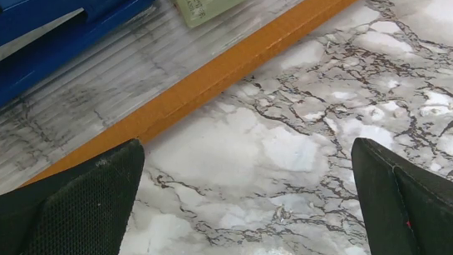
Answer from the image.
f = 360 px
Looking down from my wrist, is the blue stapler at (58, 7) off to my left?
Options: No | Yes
Yes

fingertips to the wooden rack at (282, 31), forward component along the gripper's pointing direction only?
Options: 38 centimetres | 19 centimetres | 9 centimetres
9 centimetres

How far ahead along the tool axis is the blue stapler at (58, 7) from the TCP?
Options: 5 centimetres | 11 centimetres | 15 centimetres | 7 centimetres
11 centimetres

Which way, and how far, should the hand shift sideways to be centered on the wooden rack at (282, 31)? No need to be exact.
2 centimetres right

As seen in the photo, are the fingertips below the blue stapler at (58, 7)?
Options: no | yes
yes

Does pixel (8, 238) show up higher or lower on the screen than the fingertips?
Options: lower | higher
lower

